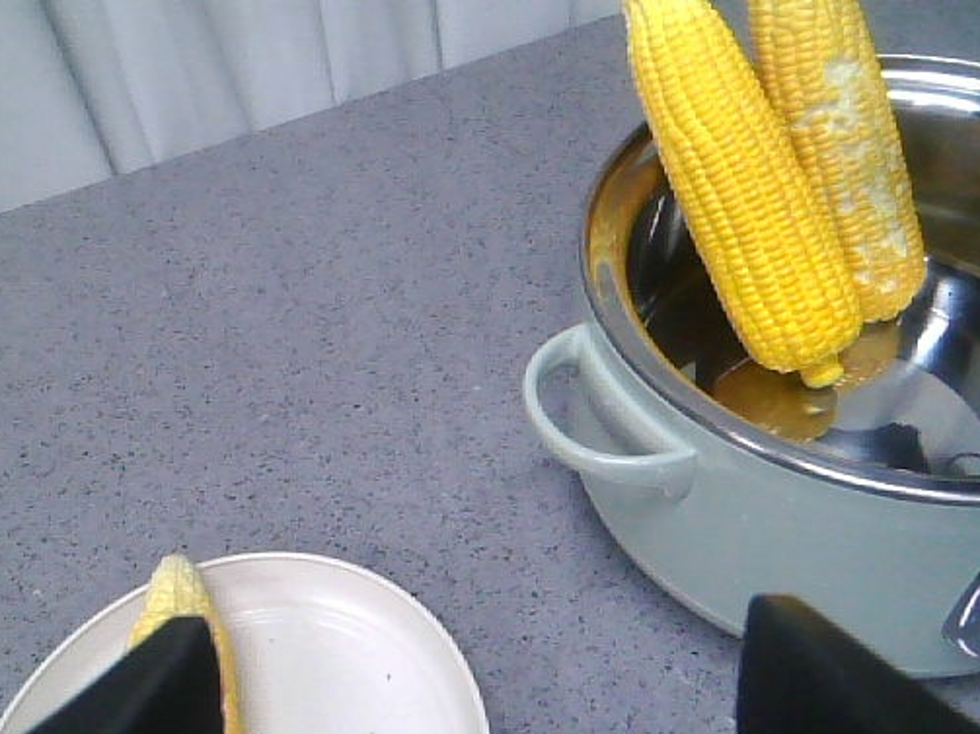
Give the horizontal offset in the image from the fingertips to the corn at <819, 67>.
5.4 in to the right

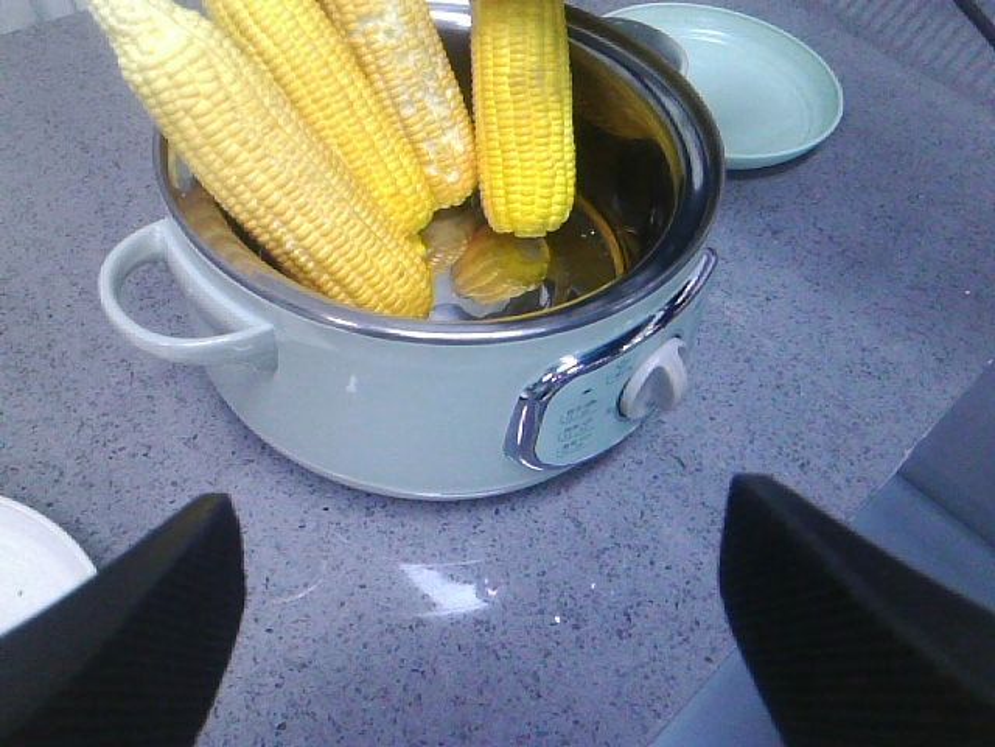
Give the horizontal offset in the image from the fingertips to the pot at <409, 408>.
1.0 in to the left

